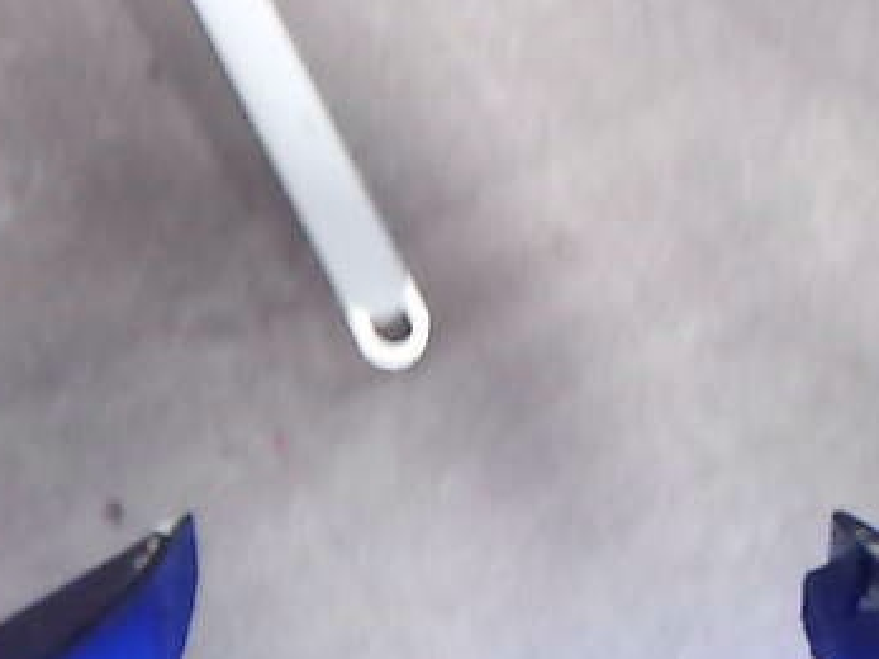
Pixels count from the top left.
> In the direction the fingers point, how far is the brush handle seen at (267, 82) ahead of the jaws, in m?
The axial distance from the jaws to the brush handle seen at (267, 82) is 0.207m.
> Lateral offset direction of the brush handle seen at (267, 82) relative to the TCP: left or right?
Compared with the jaws, the brush handle seen at (267, 82) is off to the left.
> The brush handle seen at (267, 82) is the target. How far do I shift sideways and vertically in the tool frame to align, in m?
To line the gripper up with the brush handle seen at (267, 82) in its own frame, it should move 0.067m left and 0.023m up.
